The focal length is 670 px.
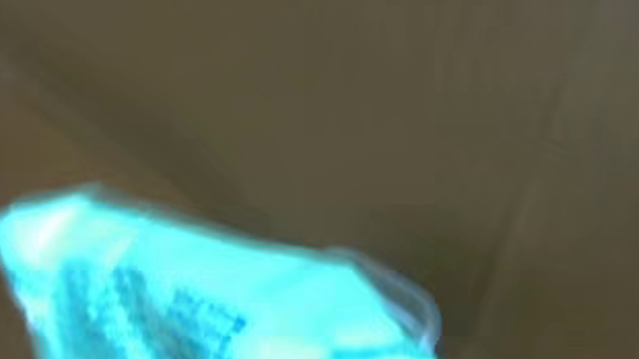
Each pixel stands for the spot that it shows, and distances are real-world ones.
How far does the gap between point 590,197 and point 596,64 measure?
0.06m

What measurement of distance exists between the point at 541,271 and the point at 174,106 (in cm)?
26.6

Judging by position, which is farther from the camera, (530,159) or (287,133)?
(287,133)

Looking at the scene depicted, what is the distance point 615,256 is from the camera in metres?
0.30

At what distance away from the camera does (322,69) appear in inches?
13.57

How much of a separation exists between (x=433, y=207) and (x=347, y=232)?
0.08 m

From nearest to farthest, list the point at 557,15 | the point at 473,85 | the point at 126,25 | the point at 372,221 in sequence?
the point at 557,15 < the point at 473,85 < the point at 372,221 < the point at 126,25

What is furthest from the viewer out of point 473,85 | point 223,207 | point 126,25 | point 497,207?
point 223,207

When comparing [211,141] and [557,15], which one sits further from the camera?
[211,141]

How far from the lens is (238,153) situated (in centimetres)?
44.0

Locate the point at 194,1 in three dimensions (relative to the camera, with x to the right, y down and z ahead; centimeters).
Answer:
(-7.0, -9.9, 38.2)

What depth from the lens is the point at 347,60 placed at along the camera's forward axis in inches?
13.04

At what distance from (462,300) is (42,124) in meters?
0.43

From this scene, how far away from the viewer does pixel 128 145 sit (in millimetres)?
543

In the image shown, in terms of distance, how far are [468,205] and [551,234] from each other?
4.2 cm

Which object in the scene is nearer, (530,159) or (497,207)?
(530,159)

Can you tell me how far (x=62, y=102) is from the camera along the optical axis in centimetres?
58.4

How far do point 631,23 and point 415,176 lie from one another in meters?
0.13

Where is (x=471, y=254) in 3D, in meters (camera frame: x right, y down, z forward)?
(0.080, 0.040, 0.353)

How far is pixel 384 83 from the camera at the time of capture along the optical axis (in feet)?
1.06

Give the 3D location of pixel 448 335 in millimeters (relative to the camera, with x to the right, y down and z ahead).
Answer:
(79, 96, 405)

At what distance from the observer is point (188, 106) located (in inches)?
17.73

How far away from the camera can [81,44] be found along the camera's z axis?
0.50m
